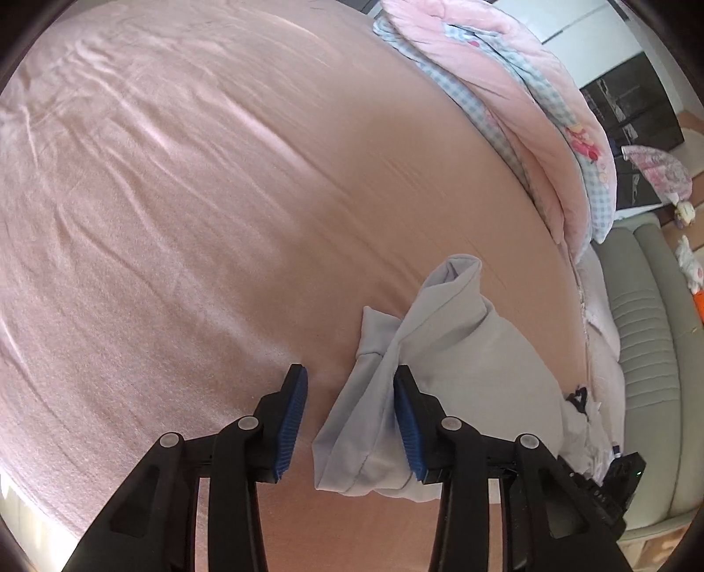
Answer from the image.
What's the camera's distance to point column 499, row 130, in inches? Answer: 21.2 in
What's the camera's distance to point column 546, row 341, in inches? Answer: 13.2 in
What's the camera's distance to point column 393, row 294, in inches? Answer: 7.2 in
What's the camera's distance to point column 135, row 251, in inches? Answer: 4.0 in
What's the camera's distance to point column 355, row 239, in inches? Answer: 7.1 in
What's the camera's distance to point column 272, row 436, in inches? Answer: 2.9 in
